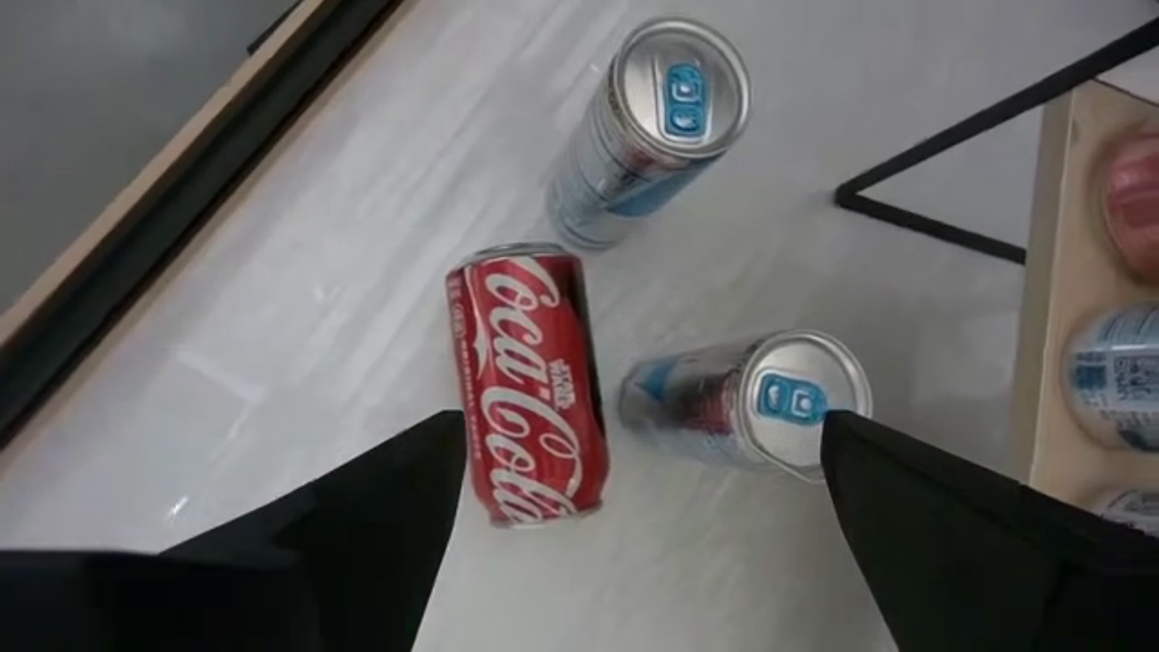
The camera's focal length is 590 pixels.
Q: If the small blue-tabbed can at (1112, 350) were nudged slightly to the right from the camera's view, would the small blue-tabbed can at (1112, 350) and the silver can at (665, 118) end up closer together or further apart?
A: Further apart.
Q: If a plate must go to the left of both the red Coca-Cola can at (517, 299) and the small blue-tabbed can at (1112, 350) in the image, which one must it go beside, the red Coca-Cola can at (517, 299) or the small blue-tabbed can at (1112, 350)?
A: The red Coca-Cola can.
